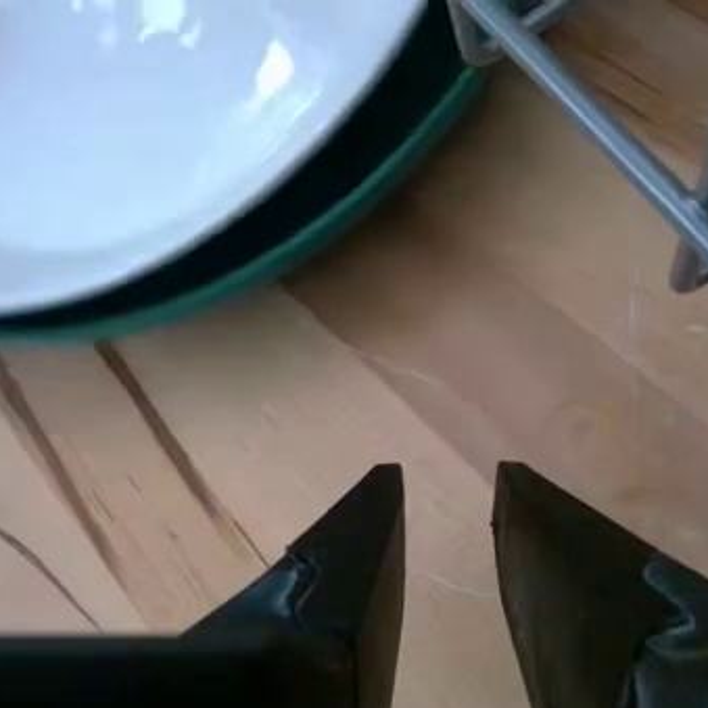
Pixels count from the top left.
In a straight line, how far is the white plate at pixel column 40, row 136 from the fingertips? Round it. Roughly 8 in
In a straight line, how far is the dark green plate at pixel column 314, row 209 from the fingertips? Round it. Roughly 3 in
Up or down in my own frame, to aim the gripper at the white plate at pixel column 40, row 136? Up
